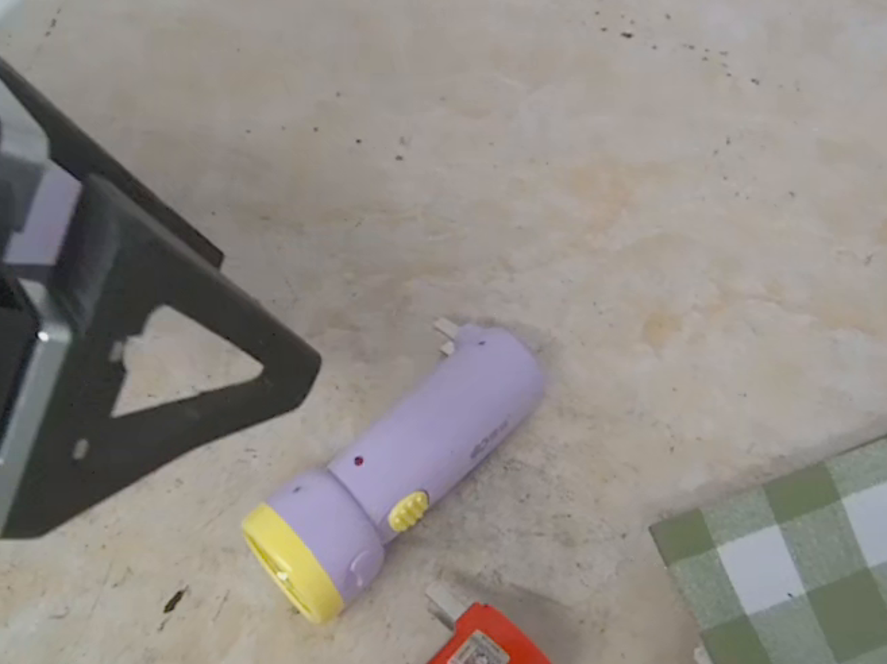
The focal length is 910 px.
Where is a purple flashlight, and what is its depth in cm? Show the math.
Pixel: (324, 527)
Endpoints: (276, 582), (518, 340)
Size in pixels = √((518 − 276)² + (582 − 340)²) = 342 px
Physical size ≈ 11.7 cm
Depth = focal length × physical size / size in pixels = 910 × 11.7 / 342 = 31.1 cm
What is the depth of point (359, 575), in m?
0.303
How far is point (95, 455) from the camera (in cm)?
18.5
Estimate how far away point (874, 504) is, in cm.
31.4
